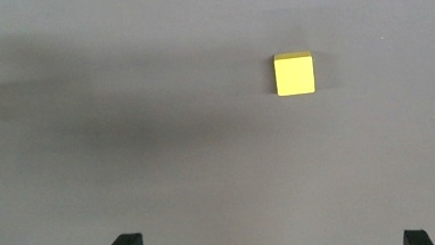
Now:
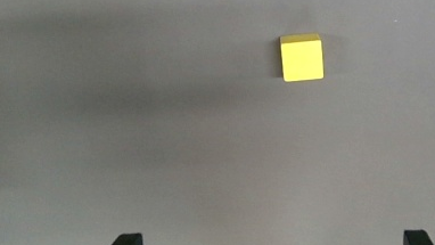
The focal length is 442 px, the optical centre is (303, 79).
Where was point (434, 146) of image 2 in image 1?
[424, 158]
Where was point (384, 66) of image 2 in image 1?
[373, 81]
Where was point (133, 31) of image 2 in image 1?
[137, 52]
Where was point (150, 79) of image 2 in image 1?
[152, 97]
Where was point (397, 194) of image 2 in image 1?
[391, 206]
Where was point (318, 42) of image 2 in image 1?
[309, 58]
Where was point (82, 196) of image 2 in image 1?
[86, 213]
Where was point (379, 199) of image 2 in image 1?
[373, 212]
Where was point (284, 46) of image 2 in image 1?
[277, 62]
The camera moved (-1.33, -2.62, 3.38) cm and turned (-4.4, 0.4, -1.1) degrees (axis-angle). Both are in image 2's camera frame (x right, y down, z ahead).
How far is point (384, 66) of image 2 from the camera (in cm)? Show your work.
Match in image 1: (373, 81)
Lens distortion: small
Without the rotation = (373, 81) rotated by (4.4, -0.4, 1.1) degrees = (370, 48)
Disparity in y = 48 − 66 = -18 px
Pixels from centre = 48 − 79 = -31 px
Depth = (focal length × move down − pixels from centre × move ahead) ÷ disparity = (442 × (-2.62) − (-31) × 3.38) ÷ (-18) = (-1158.04 − (-104.78)) ÷ (-18) = -1053.26 ÷ (-18) = 58.5 cm
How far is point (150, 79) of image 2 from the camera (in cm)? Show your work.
Match in image 1: (152, 97)
Lens distortion: small
Without the rotation = (152, 97) rotated by (4.4, -0.4, 1.1) degrees = (149, 60)
Disparity in y = 60 − 79 = -19 px
Pixels from centre = 60 − 79 = -19 px
Depth = (focal length × move down − pixels from centre × move ahead) ÷ disparity = (442 × (-2.62) − (-19) × 3.38) ÷ (-19) = (-1158.04 − (-64.22)) ÷ (-19) = -1093.82 ÷ (-19) = 57.6 cm
